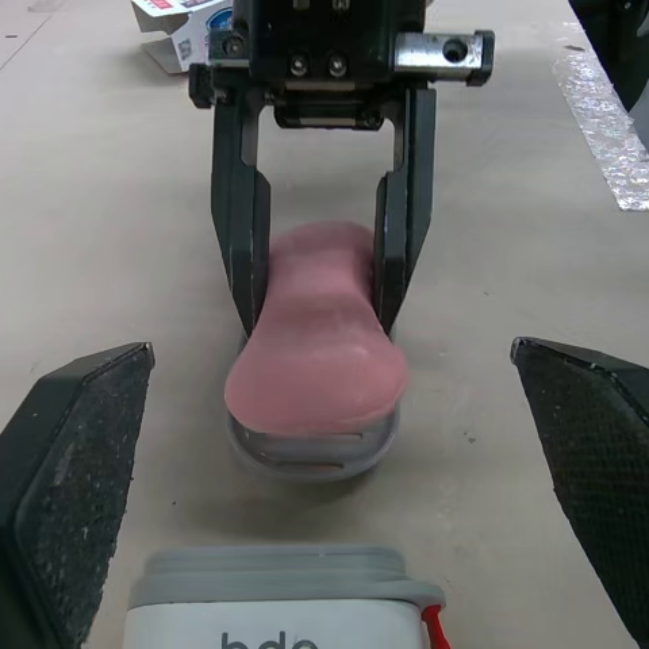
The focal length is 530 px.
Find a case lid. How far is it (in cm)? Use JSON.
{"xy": [281, 576], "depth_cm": 11.3}
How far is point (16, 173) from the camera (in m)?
0.279
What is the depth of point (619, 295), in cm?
20.2
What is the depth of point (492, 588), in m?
0.137
